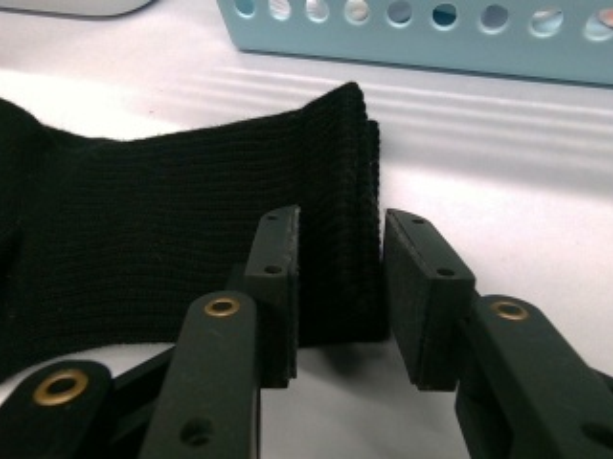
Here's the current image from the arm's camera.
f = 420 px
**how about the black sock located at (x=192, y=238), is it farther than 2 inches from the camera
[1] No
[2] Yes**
2

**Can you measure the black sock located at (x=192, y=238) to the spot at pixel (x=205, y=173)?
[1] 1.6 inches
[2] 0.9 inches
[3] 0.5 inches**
2

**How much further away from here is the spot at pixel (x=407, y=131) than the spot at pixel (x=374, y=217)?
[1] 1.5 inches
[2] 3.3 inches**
1

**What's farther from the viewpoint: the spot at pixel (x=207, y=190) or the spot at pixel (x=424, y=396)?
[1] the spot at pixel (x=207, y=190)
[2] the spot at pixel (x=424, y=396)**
1

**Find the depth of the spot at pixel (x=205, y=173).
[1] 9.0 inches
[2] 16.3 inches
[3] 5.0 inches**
3

